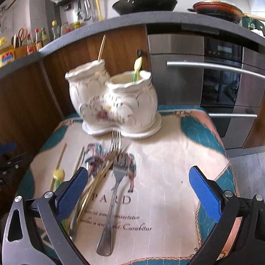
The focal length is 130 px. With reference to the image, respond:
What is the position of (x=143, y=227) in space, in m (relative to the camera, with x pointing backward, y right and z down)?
(-0.127, 0.013, 0.122)

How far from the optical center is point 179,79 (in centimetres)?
42.1

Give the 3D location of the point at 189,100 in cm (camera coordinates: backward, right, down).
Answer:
(-47.6, 23.6, -13.3)

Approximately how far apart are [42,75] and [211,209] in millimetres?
682

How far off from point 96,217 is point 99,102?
0.622ft

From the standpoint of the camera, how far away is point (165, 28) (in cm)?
32.3

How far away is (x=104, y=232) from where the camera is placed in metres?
0.13

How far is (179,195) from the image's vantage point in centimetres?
15.2

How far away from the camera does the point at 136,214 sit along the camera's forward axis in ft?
0.47

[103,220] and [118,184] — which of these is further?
[118,184]

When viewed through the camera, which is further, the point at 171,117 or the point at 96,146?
the point at 171,117

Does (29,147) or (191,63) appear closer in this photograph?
(191,63)

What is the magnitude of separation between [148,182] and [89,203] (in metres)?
0.10

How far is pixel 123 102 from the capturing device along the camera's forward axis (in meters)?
0.19

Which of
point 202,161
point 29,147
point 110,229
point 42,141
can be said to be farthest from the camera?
point 42,141

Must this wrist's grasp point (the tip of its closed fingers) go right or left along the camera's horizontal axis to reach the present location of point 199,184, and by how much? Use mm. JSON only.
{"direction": "right", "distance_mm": 48}

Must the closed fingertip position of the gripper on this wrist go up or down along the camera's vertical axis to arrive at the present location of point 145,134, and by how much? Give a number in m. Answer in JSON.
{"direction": "up", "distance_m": 0.035}

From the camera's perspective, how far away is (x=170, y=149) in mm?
220

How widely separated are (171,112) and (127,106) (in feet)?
0.50

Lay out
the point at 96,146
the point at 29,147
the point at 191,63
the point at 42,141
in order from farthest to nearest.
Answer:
1. the point at 42,141
2. the point at 29,147
3. the point at 191,63
4. the point at 96,146

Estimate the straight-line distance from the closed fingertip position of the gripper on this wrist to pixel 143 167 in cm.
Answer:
7.7

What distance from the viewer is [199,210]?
0.13 metres

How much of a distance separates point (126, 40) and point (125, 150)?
371 mm

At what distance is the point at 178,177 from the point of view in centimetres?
17.4

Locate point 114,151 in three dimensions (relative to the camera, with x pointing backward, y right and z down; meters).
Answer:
(-0.240, -0.035, 0.037)

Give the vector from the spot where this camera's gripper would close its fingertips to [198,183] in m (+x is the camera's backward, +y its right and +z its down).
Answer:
(0.042, 0.048, 0.004)

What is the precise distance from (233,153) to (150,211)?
32.91 inches
